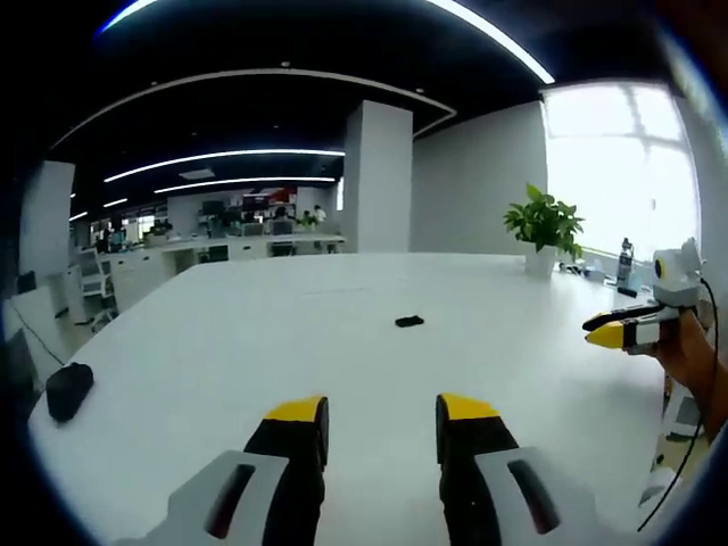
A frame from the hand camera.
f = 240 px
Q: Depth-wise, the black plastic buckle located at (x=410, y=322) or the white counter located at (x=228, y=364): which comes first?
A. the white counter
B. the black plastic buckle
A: A.
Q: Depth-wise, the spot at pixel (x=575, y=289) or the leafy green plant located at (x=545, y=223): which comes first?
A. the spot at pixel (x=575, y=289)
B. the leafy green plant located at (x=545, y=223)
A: A.
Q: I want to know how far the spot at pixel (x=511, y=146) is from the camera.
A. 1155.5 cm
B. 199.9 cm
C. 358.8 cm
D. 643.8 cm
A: B.
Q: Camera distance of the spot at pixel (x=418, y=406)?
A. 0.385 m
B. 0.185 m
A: B.
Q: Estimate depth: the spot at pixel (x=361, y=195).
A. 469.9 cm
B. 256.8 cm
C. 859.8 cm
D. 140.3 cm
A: B.
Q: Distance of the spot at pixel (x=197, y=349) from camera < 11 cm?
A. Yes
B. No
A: B.
